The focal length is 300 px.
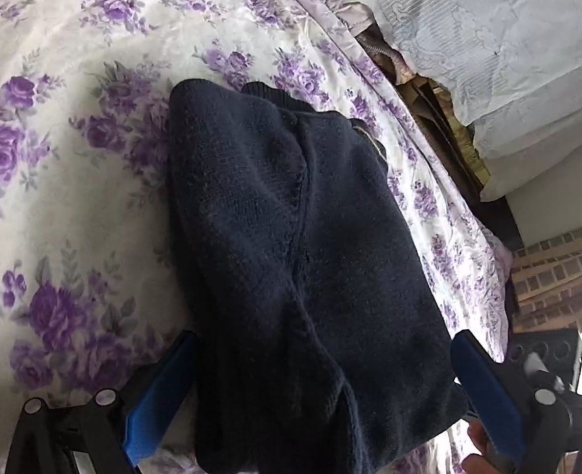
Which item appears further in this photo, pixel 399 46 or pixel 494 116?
pixel 494 116

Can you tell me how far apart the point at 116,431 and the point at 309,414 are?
0.058 m

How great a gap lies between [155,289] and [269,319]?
0.046m

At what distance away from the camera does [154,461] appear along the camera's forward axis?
7.4 cm

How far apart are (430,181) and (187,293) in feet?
1.280

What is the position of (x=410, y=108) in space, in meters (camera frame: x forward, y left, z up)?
(0.565, -0.247, 0.277)

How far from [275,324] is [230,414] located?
36 millimetres

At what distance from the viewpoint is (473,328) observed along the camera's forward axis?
46.6cm

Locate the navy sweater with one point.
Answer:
(301, 270)

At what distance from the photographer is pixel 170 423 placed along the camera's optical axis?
0.257 ft

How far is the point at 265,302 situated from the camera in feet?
0.307

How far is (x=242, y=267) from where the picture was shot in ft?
0.314

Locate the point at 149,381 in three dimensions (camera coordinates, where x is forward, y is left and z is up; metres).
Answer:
(0.076, 0.043, -0.042)

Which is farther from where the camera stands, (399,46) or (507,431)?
(399,46)

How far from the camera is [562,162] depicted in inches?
27.73

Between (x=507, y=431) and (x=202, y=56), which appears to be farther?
(x=202, y=56)

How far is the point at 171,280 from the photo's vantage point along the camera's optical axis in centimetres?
11.0

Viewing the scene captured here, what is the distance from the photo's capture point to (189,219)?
0.321ft
